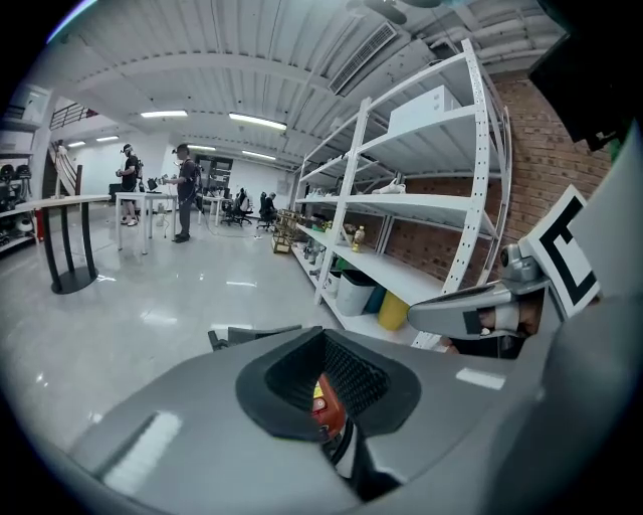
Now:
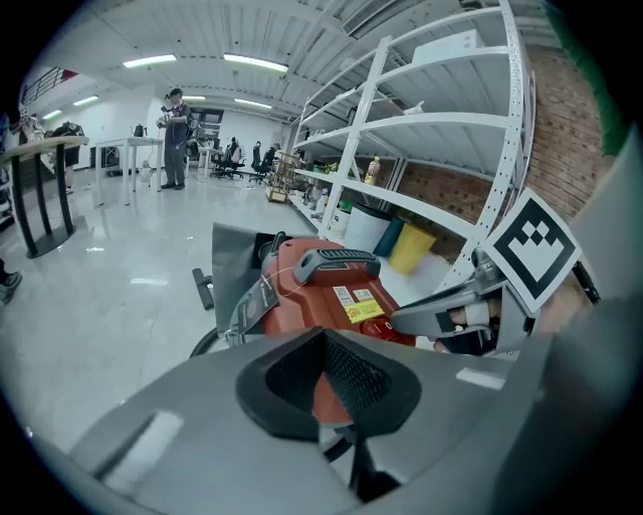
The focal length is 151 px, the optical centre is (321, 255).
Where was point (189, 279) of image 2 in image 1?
[205, 339]
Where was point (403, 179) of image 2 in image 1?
[391, 235]
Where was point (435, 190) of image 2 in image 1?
[420, 245]
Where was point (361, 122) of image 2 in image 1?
[346, 194]
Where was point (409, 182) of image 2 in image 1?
[397, 237]
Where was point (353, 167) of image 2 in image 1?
[342, 232]
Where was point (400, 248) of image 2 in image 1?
[386, 309]
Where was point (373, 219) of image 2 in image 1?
[358, 288]
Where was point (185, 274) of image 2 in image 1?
[201, 334]
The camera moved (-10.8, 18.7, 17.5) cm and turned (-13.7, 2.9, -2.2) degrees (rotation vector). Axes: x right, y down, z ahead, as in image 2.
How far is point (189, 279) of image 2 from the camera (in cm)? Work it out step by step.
Match in image 1: (205, 339)
Lens distortion: too large to triangulate
Depth ≈ 60.5 cm
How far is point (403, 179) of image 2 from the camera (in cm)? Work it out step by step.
Match in image 1: (391, 235)
Lens distortion: too large to triangulate
Depth ≈ 125.3 cm
